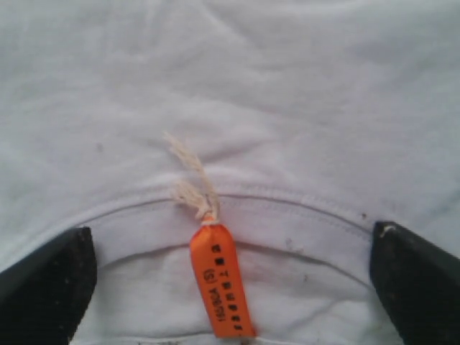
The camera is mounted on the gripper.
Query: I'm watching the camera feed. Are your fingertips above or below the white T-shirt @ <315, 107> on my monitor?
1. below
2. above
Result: 1.
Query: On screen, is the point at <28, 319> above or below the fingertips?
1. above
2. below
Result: 2.
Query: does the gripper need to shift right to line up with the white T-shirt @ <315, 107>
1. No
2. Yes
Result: 2.
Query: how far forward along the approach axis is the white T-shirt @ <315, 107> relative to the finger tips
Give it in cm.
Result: 1.4 cm
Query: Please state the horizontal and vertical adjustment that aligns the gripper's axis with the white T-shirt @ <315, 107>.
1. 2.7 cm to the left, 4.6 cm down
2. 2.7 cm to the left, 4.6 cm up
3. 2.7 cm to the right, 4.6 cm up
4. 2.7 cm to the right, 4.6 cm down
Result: 3.
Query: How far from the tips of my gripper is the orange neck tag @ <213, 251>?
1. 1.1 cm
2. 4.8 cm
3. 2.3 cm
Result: 1.
